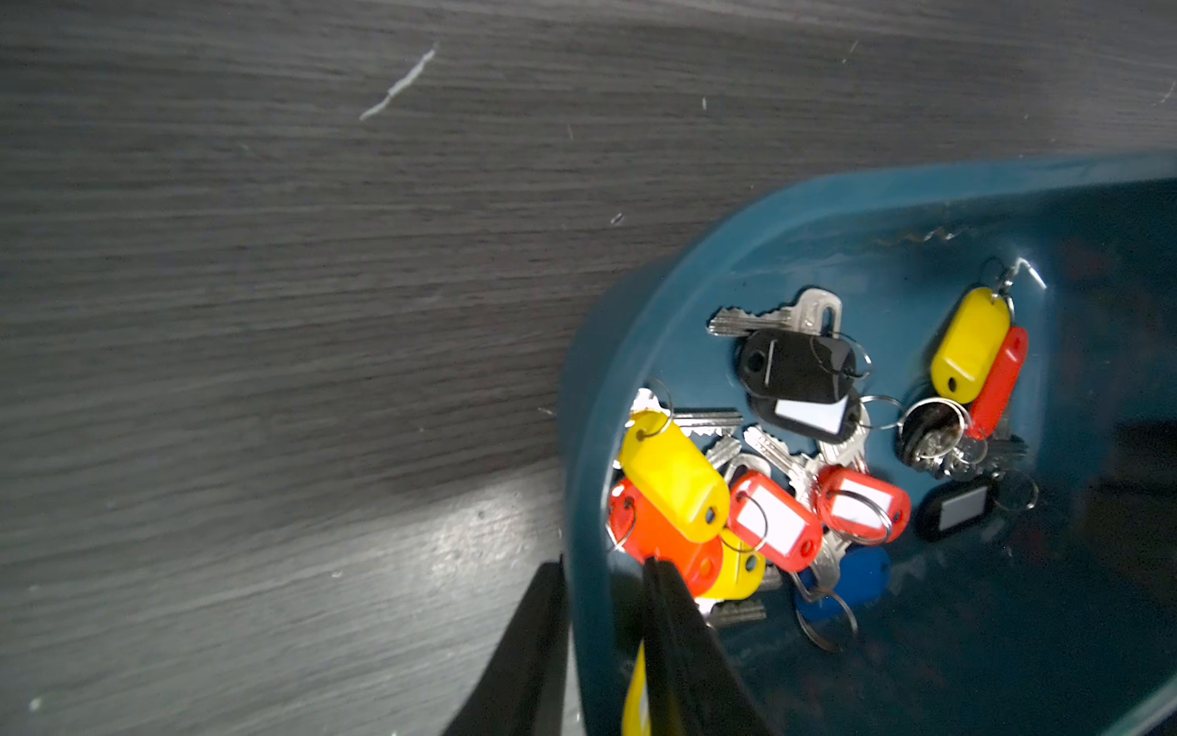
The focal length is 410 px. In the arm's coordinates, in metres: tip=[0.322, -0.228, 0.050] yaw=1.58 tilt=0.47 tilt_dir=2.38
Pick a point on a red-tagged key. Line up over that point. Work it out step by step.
Red-tagged key: at (766, 517)
Spot straight below the gripper: (557, 518)
Offset right in the image ≈ 0.065 m
Offset up in the image ≈ -0.004 m
Image right, in the arm's axes = (cos(yaw), sin(yaw)) = (cos(1.58), sin(1.58)) = (-0.009, 1.000)
Image up, in the arm's axes = (-sin(yaw), cos(yaw)) = (-1.000, -0.009)
Move = offset right * image right + offset up * image up = 0.065 * (-0.009, 1.000) + (-0.004) * (-1.000, -0.009) = (0.003, 0.065) m
Goal = tip + move = (0.322, -0.228) + (0.003, 0.065) = (0.325, -0.163) m
Distance to move = sqrt(0.003^2 + 0.065^2) = 0.065 m
Lined up already (within 0.02 m)? 0.065 >= 0.02, so no
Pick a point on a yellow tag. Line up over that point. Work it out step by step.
Yellow tag: at (962, 361)
Spot straight below the gripper: (557, 518)
Offset right in the image ≈ 0.155 m
Offset up in the image ≈ 0.039 m
Image right, in the arm's axes = (cos(yaw), sin(yaw)) = (cos(1.58), sin(1.58)) = (-0.009, 1.000)
Image up, in the arm's axes = (-sin(yaw), cos(yaw)) = (-1.000, -0.009)
Move = offset right * image right + offset up * image up = 0.155 * (-0.009, 1.000) + 0.039 * (-1.000, -0.009) = (-0.040, 0.155) m
Goal = tip + move = (0.322, -0.228) + (-0.040, 0.155) = (0.282, -0.073) m
Distance to move = sqrt((-0.040)^2 + 0.155^2) = 0.160 m
Lined up already (within 0.02 m)? 0.160 >= 0.02, so no
